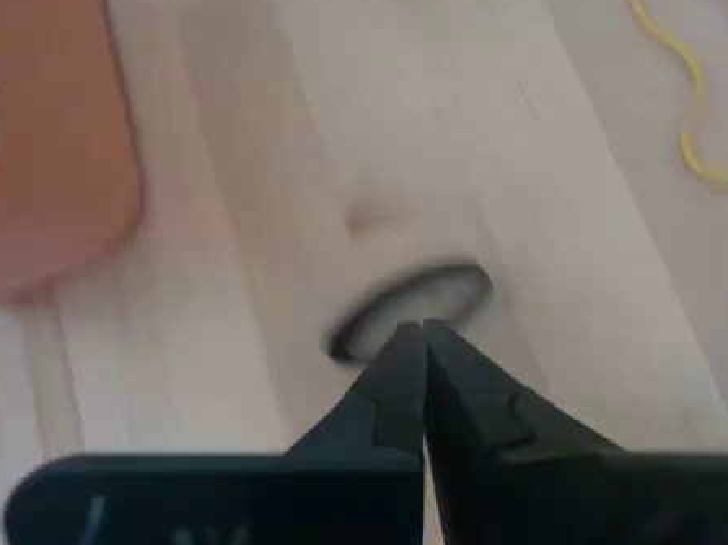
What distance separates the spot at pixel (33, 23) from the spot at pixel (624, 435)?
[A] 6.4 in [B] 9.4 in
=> [B]
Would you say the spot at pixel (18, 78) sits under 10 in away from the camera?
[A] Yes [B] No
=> [A]
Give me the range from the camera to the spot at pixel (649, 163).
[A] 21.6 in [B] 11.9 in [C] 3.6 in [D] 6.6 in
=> [D]
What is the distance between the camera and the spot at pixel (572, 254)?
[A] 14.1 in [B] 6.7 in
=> [B]
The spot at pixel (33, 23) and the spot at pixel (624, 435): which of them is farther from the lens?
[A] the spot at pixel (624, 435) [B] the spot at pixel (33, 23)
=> [B]
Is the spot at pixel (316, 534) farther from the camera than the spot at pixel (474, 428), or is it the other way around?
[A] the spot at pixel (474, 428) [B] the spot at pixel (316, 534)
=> [A]
